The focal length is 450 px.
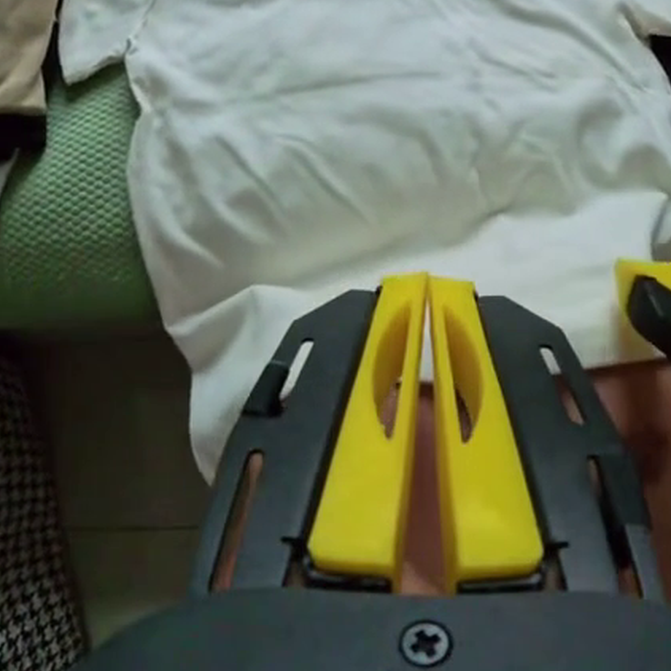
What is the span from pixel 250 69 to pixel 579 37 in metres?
0.30

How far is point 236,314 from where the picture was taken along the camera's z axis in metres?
0.33

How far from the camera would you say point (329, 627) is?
52 mm

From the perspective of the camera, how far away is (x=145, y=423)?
70.5 cm

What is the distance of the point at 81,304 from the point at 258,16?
0.900 feet

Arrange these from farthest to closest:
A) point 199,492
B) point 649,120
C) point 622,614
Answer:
1. point 199,492
2. point 649,120
3. point 622,614

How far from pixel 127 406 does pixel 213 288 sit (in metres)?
0.48

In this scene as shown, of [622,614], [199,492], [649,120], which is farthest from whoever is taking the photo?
[199,492]

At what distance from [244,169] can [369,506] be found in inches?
11.26

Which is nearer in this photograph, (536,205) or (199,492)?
(536,205)

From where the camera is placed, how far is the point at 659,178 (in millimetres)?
291

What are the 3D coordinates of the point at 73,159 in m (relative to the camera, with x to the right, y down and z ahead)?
(-0.207, -0.127, 0.303)

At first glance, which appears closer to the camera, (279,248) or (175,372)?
(279,248)

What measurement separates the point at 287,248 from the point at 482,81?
7.97 inches

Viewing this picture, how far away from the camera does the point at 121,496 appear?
68.7cm

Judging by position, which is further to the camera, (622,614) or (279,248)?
(279,248)

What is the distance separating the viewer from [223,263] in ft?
1.05

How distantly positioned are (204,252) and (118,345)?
50.0cm

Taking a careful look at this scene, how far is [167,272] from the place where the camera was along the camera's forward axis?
0.32m

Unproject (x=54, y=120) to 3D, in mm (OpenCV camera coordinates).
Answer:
(-239, -166, 309)

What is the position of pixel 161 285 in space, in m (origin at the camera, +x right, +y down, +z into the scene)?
(-0.131, -0.035, 0.325)

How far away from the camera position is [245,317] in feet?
1.05

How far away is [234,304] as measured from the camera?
1.072 feet
